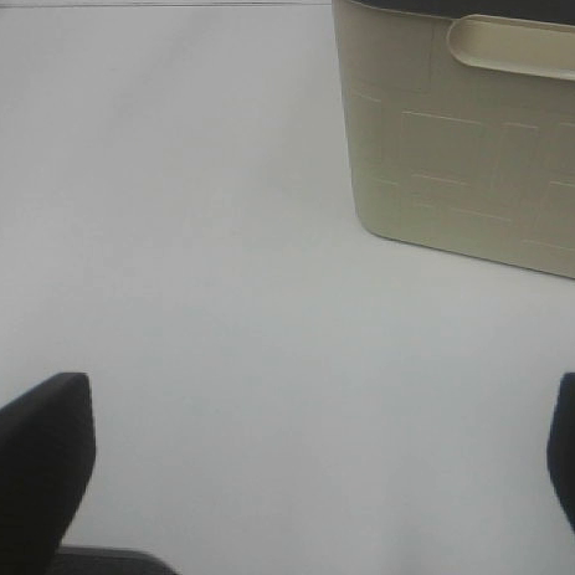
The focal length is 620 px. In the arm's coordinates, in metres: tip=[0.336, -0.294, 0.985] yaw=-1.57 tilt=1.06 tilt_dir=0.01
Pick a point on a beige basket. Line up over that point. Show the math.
Beige basket: pixel (508, 165)
Going straight down, the gripper lands: below the image
Offset right in the image: about 0.112 m
Offset up in the image: about 0.220 m
Image right, in the arm's axes = (cos(yaw), sin(yaw)) = (cos(-1.57), sin(-1.57)) = (0.001, -1.000)
Image up, in the arm's axes = (-sin(yaw), cos(yaw)) = (1.000, 0.001)
Move = offset right * image right + offset up * image up = 0.112 * (0.001, -1.000) + 0.220 * (1.000, 0.001) = (0.220, -0.112) m
Goal = tip + move = (0.336, -0.294) + (0.220, -0.112) = (0.556, -0.406) m
Length of the move = sqrt(0.220^2 + (-0.112)^2) = 0.247 m
Lined up before moving (within 0.02 m)? 0.247 >= 0.02, so no
